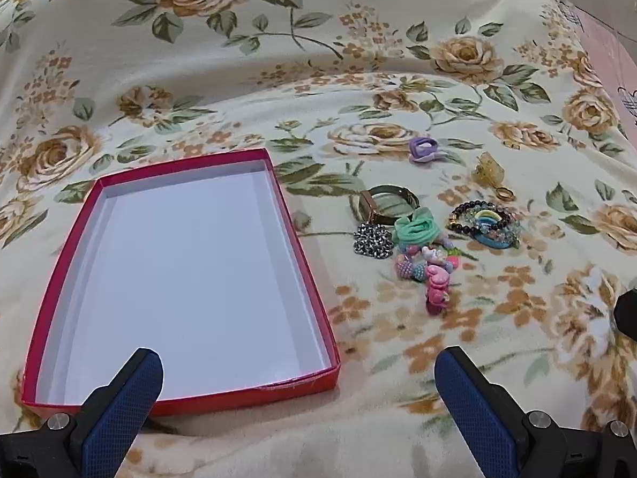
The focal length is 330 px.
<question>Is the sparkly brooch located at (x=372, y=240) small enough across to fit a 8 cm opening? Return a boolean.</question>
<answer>True</answer>
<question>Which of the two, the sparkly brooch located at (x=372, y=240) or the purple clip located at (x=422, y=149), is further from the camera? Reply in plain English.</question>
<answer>Between the sparkly brooch located at (x=372, y=240) and the purple clip located at (x=422, y=149), the object deeper in the scene is the purple clip.</answer>
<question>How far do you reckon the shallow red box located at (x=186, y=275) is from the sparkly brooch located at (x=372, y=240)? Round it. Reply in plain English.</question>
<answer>The distance of the shallow red box located at (x=186, y=275) from the sparkly brooch located at (x=372, y=240) is about 16 cm.</answer>
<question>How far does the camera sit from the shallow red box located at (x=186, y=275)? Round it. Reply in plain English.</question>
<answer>The estimated depth of the shallow red box located at (x=186, y=275) from the camera is 27 cm.</answer>
